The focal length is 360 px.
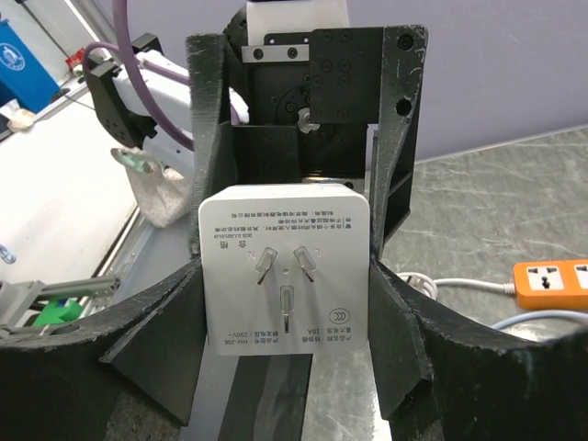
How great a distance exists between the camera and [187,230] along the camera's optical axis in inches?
34.73

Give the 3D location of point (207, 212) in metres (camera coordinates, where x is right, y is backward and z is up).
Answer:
(-0.032, -0.123, 0.002)

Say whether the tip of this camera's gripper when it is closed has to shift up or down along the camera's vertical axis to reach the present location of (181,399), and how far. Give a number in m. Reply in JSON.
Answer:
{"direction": "down", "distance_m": 0.036}

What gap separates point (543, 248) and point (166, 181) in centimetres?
76.9

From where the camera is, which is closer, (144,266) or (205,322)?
(205,322)

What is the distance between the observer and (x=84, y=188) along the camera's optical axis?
7.296 ft

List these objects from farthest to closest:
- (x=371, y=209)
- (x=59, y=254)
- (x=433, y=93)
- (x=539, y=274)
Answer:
(x=59, y=254) → (x=433, y=93) → (x=539, y=274) → (x=371, y=209)

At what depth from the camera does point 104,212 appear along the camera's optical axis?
7.652ft

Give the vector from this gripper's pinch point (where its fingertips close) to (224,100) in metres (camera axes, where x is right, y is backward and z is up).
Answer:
(-0.035, -0.041, 0.080)

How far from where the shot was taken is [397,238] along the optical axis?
605mm

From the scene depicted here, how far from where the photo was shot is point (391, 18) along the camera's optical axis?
0.589 metres

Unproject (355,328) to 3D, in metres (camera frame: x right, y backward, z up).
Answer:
(0.020, -0.130, -0.040)

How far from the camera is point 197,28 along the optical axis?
0.650 meters

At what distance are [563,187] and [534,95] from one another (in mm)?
197

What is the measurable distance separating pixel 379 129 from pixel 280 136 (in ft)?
0.207

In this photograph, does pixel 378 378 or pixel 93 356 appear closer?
pixel 93 356

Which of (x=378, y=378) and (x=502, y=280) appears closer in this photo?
(x=378, y=378)

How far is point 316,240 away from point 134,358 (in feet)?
0.218

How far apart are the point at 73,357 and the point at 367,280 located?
0.092 m

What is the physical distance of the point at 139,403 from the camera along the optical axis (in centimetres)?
8.3

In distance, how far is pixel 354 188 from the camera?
8.88 inches

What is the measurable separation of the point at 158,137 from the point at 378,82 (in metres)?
0.357

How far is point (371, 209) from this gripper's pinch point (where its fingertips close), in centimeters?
4.5

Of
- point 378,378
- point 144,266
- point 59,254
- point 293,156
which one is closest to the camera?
point 378,378

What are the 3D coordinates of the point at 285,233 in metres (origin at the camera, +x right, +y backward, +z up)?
(-0.005, -0.125, -0.005)

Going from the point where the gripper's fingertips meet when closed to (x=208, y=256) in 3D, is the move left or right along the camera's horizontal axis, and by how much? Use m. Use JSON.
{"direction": "left", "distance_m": 0.027}

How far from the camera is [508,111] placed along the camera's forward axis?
0.664 meters
